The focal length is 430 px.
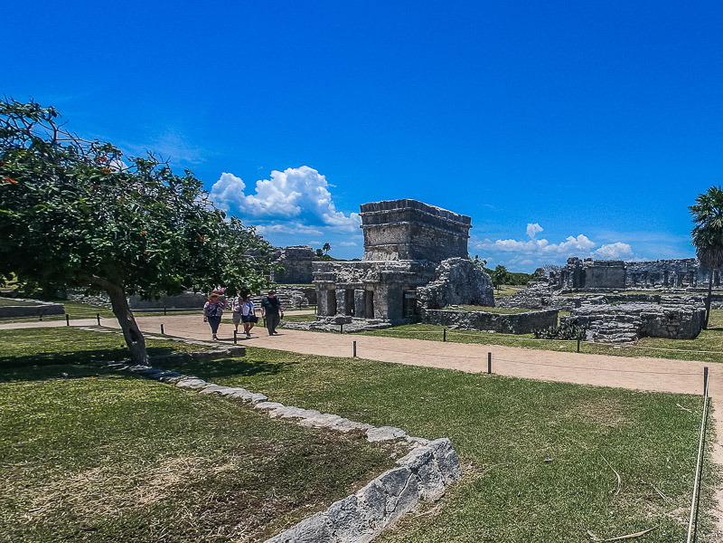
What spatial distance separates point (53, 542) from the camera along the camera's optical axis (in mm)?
2842

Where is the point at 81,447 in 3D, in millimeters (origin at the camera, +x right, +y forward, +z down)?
(-2755, 4273, 1731)

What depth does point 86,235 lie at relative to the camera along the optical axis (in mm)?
7453

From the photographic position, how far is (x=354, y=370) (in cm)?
970

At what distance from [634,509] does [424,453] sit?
1.93 m

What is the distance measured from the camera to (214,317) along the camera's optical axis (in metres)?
15.5

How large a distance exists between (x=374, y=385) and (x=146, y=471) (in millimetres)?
4958

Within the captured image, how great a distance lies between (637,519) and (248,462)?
3507 millimetres

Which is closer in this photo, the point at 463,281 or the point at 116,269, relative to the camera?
the point at 116,269

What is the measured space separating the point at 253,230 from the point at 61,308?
16.8 metres

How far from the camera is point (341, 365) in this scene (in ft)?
33.8

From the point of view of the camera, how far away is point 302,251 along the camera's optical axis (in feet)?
120

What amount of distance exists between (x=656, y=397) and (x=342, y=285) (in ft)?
48.8

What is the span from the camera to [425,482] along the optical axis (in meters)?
4.23

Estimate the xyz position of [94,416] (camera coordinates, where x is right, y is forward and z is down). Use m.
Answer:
(-3.22, 5.23, 1.75)

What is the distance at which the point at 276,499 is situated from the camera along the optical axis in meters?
3.59

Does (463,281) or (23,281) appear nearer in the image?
(23,281)

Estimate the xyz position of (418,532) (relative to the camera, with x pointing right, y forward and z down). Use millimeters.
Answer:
(479, 3623, 2177)

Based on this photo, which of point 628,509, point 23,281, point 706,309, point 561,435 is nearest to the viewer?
point 628,509

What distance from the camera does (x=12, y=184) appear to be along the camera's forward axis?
744 centimetres

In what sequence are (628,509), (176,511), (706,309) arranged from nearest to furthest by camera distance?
(176,511) → (628,509) → (706,309)

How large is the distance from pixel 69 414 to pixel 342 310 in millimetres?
15784

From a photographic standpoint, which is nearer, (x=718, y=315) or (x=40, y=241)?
(x=40, y=241)
